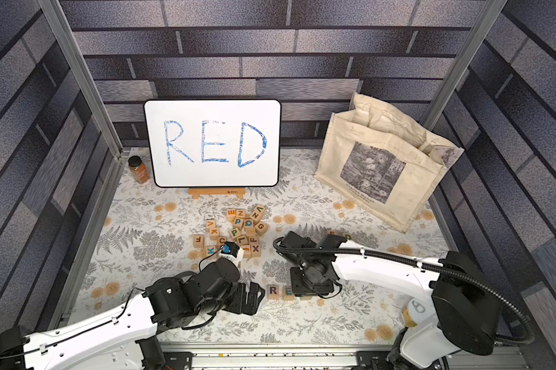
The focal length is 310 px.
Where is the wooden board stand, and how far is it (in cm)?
(240, 192), 105.8 cm
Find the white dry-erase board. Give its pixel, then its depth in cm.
(195, 143), 98.4 cm
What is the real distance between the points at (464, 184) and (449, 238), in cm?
19.1
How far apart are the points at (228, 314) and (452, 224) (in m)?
0.799
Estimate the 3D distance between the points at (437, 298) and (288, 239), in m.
0.315
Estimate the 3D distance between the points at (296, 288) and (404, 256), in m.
0.311
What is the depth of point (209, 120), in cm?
95.1
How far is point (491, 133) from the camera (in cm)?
86.8
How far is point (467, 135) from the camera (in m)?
0.966
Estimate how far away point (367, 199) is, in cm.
101.2
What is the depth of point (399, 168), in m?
0.887
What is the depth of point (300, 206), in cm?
106.2
